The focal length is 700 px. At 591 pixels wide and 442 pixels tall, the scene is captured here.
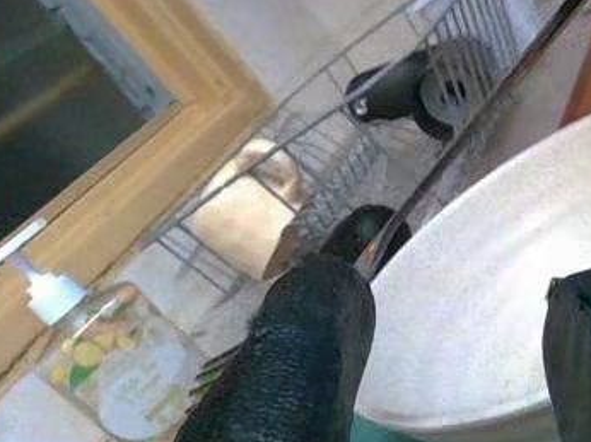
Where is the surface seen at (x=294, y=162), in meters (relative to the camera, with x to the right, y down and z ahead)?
(0.001, -0.044, 0.537)

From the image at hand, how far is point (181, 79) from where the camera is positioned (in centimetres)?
75.7

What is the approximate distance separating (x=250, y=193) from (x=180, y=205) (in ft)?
0.42

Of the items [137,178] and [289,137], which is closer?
[137,178]

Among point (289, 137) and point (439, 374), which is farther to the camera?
point (289, 137)

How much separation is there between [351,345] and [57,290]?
14.85 inches

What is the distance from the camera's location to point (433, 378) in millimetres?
231

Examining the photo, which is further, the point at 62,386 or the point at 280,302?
the point at 62,386

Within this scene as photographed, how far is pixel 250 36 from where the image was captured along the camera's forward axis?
2.558 ft

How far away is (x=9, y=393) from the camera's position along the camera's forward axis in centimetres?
49.8

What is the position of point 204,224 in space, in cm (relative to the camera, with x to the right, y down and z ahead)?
(-6.9, 0.3, 54.7)

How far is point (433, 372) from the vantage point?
0.767 ft

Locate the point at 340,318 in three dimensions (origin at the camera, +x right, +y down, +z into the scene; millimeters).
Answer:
(6, 12, 82)

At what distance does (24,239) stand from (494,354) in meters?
0.28

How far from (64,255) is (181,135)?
19.2cm

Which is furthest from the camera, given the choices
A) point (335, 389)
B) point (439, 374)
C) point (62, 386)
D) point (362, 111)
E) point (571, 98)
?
point (362, 111)

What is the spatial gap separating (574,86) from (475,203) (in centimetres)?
27.1

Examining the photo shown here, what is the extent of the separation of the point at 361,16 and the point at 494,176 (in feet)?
1.98

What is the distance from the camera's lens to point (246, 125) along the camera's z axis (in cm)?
74.0

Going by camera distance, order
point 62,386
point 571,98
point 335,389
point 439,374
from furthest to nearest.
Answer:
point 571,98 → point 62,386 → point 439,374 → point 335,389

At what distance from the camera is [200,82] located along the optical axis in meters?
0.75

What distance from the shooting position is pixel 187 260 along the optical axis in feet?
1.97

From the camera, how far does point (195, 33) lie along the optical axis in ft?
2.43
